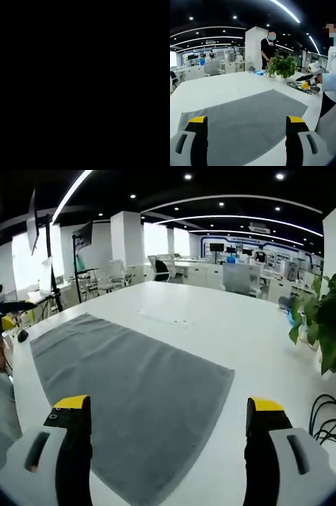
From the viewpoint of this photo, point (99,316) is 617 millimeters away.
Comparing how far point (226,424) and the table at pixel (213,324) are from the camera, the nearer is point (226,424).
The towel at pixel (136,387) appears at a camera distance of 289 millimeters.
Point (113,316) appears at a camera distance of 605 millimeters.
